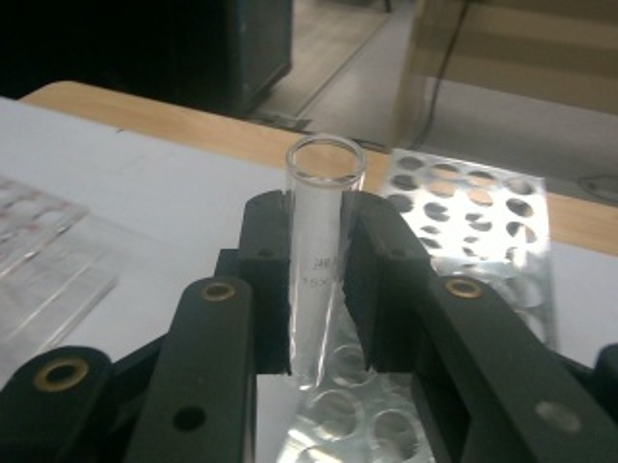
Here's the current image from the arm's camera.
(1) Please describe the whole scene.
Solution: A black robotic gripper holds a clear, open glass tube upright above a white tabletop with a wooden edge. Behind and below the tube is a shiny metal rack with rows of round holes, and a clear plastic item sits at the left. A dark cabinet-like object and a floor are visible in the background.
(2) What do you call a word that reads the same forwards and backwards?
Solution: It is called a palindrome.
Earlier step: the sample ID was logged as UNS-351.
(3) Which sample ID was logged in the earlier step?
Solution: The logged sample ID was UNS-351.
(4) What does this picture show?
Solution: It shows a black gripper holding a clear glass tube over a white table with a perforated metal rack on it.
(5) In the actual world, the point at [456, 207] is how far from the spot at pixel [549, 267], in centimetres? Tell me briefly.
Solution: Approximately 6.0 cm.
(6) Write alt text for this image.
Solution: A clear test tube gripped between two black jaws above a lab-style table.
